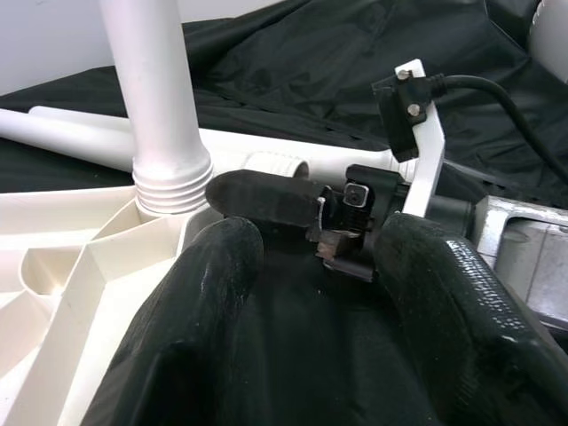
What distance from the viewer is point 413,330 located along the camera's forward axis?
0.258 ft

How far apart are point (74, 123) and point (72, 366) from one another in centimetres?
21.6

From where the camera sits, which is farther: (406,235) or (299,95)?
(299,95)

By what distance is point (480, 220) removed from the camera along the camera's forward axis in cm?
15.3

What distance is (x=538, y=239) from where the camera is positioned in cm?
13.8

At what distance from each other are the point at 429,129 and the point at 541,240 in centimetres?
6.2

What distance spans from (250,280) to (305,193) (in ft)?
0.225

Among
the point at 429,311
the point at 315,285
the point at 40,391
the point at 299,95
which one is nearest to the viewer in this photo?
the point at 429,311

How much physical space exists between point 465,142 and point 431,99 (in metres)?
0.242

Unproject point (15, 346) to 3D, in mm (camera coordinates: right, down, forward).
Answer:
(-126, 63, 168)

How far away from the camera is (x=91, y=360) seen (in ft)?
0.544

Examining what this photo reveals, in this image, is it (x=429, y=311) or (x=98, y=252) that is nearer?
(x=429, y=311)

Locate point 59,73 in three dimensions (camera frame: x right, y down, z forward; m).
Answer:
(-0.273, -0.167, 0.435)

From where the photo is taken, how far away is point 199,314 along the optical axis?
61mm

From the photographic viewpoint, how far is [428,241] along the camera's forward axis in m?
0.074

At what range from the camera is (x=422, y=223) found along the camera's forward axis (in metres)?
0.084

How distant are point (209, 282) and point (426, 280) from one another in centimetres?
4.3

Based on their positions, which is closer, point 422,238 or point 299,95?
point 422,238

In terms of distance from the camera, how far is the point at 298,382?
177mm

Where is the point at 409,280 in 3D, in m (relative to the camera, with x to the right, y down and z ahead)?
(0.027, 0.015, 0.080)

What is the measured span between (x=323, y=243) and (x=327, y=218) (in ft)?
0.045

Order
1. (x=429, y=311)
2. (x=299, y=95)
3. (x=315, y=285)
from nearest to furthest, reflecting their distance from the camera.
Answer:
(x=429, y=311)
(x=315, y=285)
(x=299, y=95)

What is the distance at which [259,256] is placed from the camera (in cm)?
10.0
